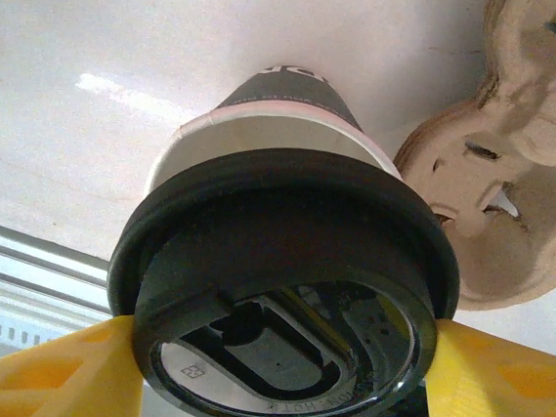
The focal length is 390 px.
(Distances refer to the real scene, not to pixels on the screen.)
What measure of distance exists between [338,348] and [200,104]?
0.166 m

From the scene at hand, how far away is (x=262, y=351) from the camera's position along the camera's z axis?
88mm

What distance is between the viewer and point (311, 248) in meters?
0.070

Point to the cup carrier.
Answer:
(518, 163)

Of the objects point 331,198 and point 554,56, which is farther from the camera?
point 554,56

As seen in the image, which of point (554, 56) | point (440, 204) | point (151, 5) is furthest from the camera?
point (440, 204)

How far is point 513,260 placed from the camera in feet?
0.683

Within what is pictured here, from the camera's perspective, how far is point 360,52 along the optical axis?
19.5cm

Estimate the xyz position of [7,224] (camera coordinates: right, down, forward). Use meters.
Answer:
(-0.190, 0.011, 0.270)

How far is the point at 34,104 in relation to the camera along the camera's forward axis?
0.722ft

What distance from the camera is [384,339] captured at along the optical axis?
8.6 cm

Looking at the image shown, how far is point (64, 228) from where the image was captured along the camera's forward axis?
10.57 inches

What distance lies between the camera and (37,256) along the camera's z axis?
0.285 m

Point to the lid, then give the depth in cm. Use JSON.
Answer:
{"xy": [283, 310], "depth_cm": 7.9}

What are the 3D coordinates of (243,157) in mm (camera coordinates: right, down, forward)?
(-7, -10, 79)

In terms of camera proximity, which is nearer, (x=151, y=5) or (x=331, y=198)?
(x=331, y=198)

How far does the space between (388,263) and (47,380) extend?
0.068 meters

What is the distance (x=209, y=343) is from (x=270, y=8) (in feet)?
0.534

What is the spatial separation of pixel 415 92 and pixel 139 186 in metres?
0.175
